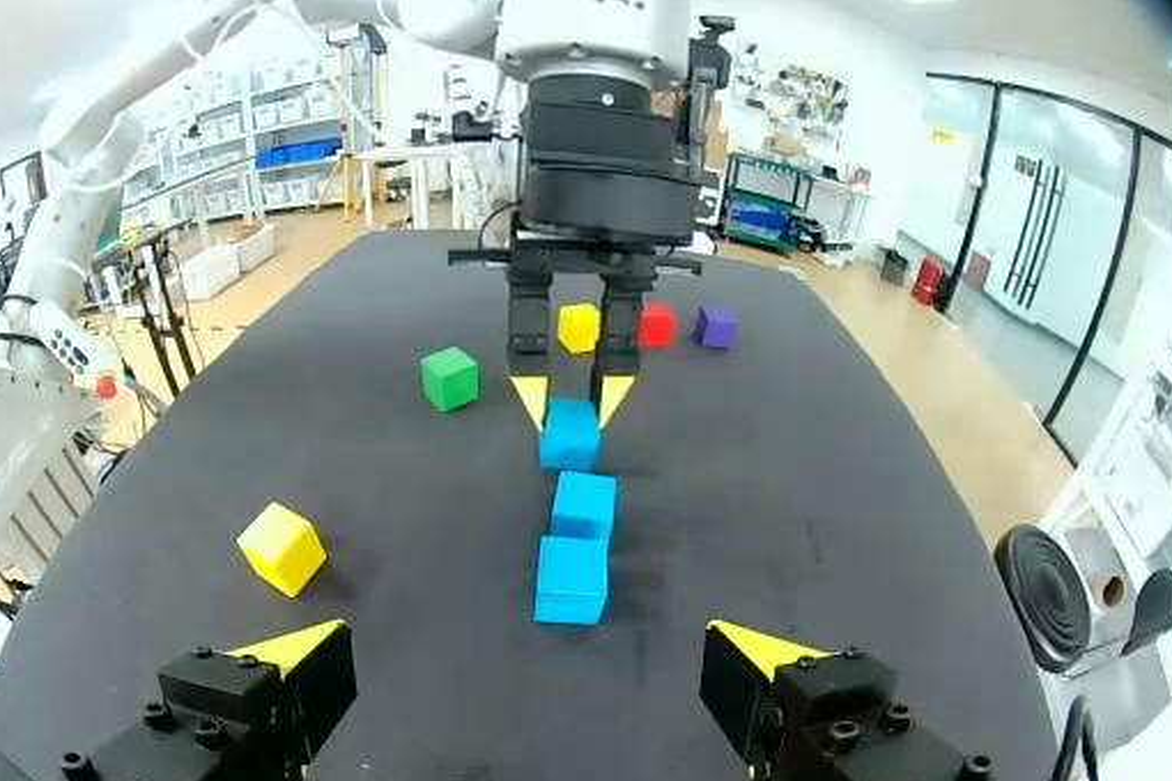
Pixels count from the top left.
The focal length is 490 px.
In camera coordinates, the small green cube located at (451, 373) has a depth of 0.319 m.
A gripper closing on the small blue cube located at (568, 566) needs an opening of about 0.030 m.
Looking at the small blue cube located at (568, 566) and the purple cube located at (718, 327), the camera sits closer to the small blue cube.
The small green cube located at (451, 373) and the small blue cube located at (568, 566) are 0.167 m apart.
